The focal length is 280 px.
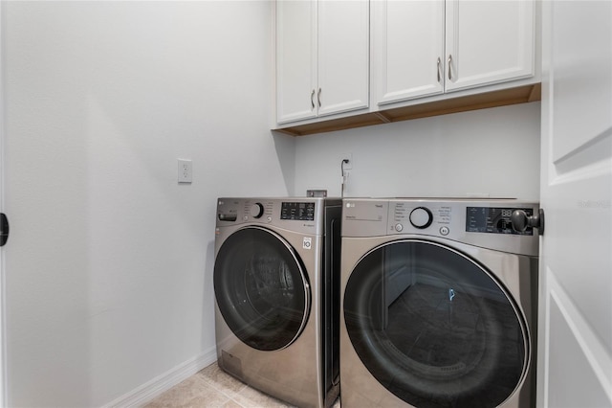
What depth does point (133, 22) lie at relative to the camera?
121 cm

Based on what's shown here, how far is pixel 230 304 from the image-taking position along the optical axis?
1.42 meters

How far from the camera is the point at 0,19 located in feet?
2.86

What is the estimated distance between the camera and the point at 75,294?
1.06 metres

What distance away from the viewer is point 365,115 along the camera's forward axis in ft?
5.39

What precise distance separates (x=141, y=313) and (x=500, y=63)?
195 centimetres

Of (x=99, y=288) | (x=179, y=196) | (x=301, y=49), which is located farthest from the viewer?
(x=301, y=49)

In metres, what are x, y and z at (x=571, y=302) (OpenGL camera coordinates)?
(0.43, -0.16, -0.45)

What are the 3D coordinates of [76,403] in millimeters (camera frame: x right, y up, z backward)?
(-887, -773, -1071)

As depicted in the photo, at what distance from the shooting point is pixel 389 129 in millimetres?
1793

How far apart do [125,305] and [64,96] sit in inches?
34.1

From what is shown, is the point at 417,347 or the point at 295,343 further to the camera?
the point at 295,343

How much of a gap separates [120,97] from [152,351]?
116cm

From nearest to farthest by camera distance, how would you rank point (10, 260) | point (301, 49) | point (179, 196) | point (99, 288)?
1. point (10, 260)
2. point (99, 288)
3. point (179, 196)
4. point (301, 49)

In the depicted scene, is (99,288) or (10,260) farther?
(99,288)

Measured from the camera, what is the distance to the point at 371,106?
60.2 inches

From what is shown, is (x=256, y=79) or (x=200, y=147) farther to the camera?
(x=256, y=79)

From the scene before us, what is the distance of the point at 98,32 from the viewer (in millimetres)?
1105

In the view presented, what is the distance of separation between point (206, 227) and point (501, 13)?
1722mm

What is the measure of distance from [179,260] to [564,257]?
1.45 meters

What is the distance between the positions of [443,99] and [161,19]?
1.41 metres

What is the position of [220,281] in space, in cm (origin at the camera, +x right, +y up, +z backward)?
(-44, -40, -143)

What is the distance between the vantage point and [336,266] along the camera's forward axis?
1.27m
